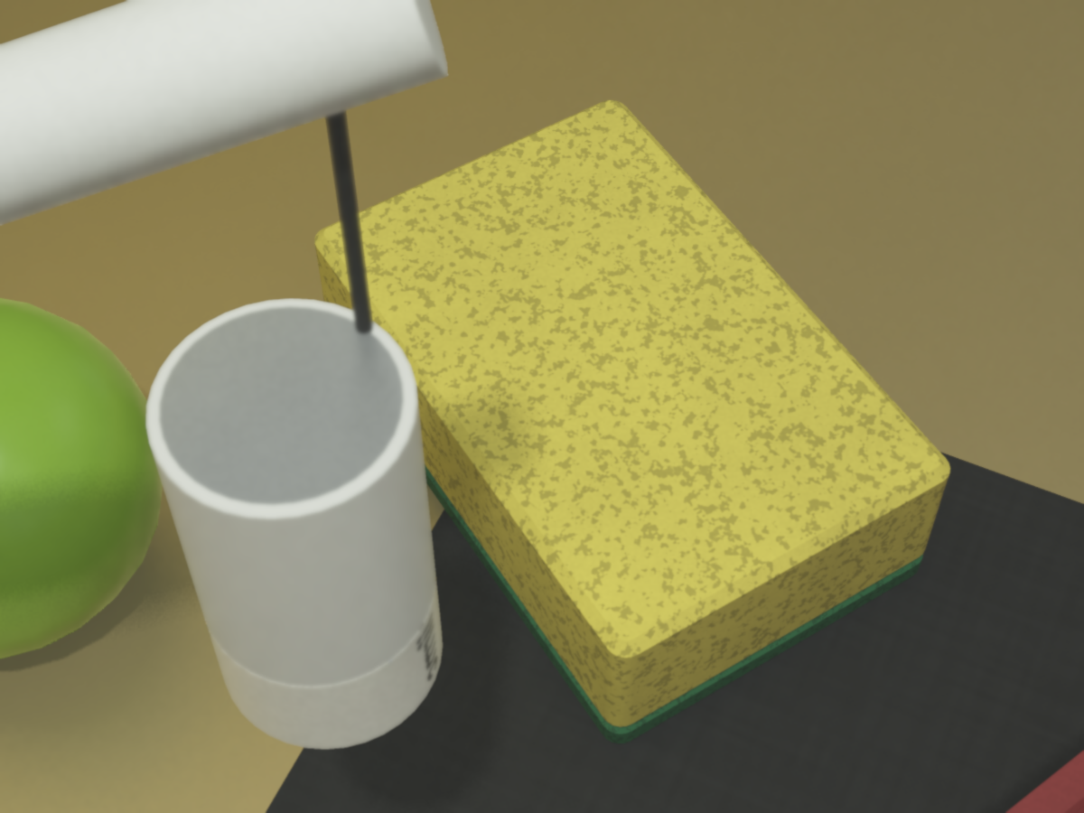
range to the battery at (303,517) ... 0.169 m
distance from camera to the sponge at (637,415) ... 0.332 m
nearer item, the spot at pixel (594,148) vs the spot at pixel (761,585) ... the spot at pixel (761,585)
